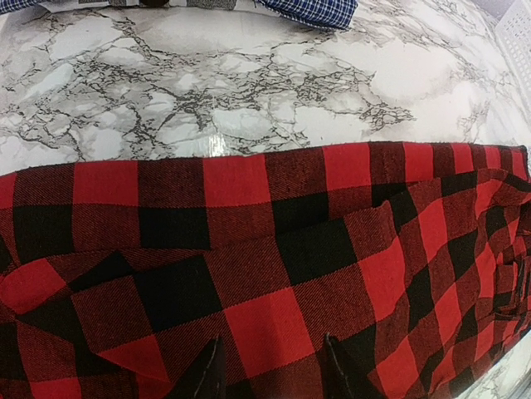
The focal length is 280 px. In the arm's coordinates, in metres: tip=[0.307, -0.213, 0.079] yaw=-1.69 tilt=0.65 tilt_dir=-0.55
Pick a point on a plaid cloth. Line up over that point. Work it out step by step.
Plaid cloth: pixel (386, 247)
Spot straight below the gripper: (248, 323)
Gap right in the image ≈ 0.083 m
Gap up in the image ≈ 0.036 m
Image right, in the arm's axes = (cos(yaw), sin(yaw)) = (cos(-1.69), sin(-1.69)) = (-0.119, -0.993)
Image up, in the arm's axes = (-sin(yaw), cos(yaw)) = (0.993, -0.119)
Move = gap right × image right + gap up × image up = 0.083 × (-0.119, -0.993) + 0.036 × (0.993, -0.119) = (0.026, -0.087) m
Target = tip + move = (0.307, -0.213) + (0.026, -0.087) = (0.333, -0.300) m
Distance to move = √(0.026² + (-0.087)²) = 0.091 m
Lined up before moving (within 0.02 m)? 0.091 ≥ 0.02, so no
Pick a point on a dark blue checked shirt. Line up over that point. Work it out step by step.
Dark blue checked shirt: pixel (323, 14)
Spot straight below the gripper: (248, 323)
Gap right in the image ≈ 0.059 m
Gap up in the image ≈ 0.214 m
Image right, in the arm's axes = (cos(yaw), sin(yaw)) = (cos(-1.69), sin(-1.69)) = (-0.119, -0.993)
Image up, in the arm's axes = (-sin(yaw), cos(yaw)) = (0.993, -0.119)
Move = gap right × image right + gap up × image up = 0.059 × (-0.119, -0.993) + 0.214 × (0.993, -0.119) = (0.205, -0.084) m
Target = tip + move = (0.307, -0.213) + (0.205, -0.084) = (0.512, -0.297) m
Distance to move = √(0.205² + (-0.084)²) = 0.222 m
Lined up before moving (within 0.02 m)? 0.222 ≥ 0.02, so no
